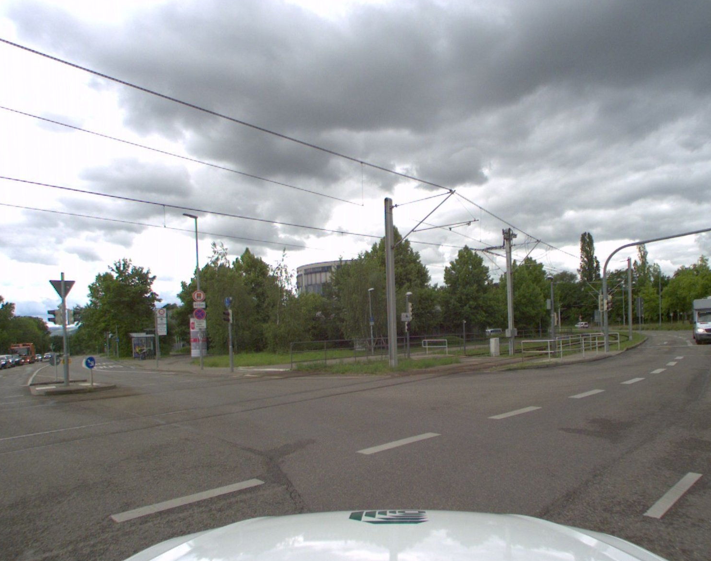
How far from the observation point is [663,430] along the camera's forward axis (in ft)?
20.7

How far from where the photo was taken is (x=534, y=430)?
6.96 m

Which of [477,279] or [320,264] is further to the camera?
[320,264]

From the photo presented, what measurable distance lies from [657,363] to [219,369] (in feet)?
66.1

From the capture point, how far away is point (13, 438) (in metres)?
8.33

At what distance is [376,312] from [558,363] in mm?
20109

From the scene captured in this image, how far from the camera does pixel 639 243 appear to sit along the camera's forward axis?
24664 millimetres

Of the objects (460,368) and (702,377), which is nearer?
(702,377)

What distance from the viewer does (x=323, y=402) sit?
10.8 meters

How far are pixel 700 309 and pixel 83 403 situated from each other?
34.4 m

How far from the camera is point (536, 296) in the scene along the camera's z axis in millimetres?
56334

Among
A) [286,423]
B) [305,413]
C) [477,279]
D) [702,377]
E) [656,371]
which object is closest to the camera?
[286,423]

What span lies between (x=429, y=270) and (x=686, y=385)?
40.5 metres

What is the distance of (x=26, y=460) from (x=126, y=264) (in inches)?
2104

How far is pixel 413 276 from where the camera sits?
41681 mm

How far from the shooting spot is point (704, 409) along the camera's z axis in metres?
7.69

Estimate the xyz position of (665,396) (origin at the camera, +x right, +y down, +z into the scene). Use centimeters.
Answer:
(645, 238, 913)

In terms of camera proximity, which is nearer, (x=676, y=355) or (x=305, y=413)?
(x=305, y=413)

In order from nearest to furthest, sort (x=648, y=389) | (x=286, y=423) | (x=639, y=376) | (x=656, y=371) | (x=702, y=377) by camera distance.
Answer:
(x=286, y=423) → (x=648, y=389) → (x=702, y=377) → (x=639, y=376) → (x=656, y=371)

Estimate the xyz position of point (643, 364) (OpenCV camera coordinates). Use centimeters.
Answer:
(1067, 308, 1648)

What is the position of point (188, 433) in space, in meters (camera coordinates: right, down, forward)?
(-2.80, 2.56, 7.81)

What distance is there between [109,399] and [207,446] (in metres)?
8.69

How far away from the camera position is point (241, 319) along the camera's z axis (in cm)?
4089
